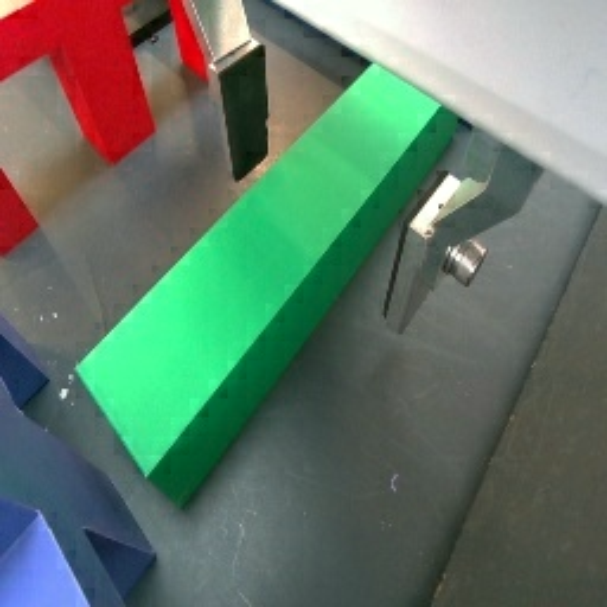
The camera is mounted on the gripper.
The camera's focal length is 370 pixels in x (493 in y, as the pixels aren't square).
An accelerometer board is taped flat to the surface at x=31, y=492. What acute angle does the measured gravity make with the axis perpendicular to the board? Around 89 deg
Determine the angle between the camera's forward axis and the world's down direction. Around 32 deg
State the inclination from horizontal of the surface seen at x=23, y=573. Around 4 deg
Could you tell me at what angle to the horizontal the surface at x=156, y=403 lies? Around 1 deg
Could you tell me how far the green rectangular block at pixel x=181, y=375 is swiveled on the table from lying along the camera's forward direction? Around 41 deg
